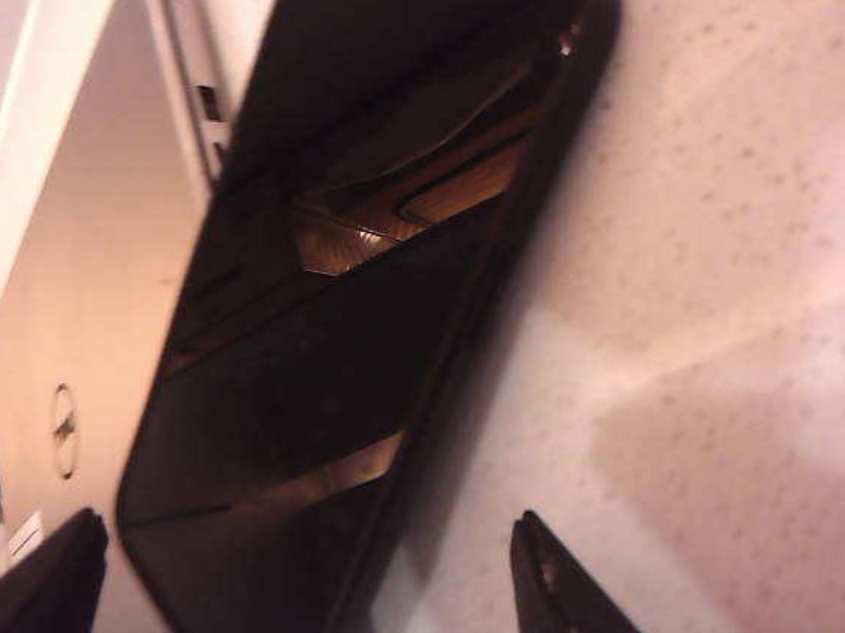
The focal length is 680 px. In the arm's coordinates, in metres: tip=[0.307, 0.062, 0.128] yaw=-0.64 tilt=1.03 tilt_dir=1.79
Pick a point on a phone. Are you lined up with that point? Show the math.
Phone: pixel (367, 259)
Where the gripper would land, going straight down: (498, 494)
Error right in the image: about -0.024 m
Error up in the image: about 0.042 m
Image right, in the arm's axes = (cos(yaw), sin(yaw)) = (cos(-0.64), sin(-0.64)) = (0.802, -0.597)
Image up, in the arm's axes = (-sin(yaw), cos(yaw)) = (0.597, 0.802)
Move = error right * image right + error up * image up = -0.024 * (0.802, -0.597) + 0.042 * (0.597, 0.802) = (0.006, 0.048) m
Goal = tip + move = (0.307, 0.062) + (0.006, 0.048) = (0.313, 0.110) m
Length of the move = sqrt(0.006^2 + 0.048^2) = 0.048 m
Lined up (within 0.02 m)? 0.048 >= 0.02, so no
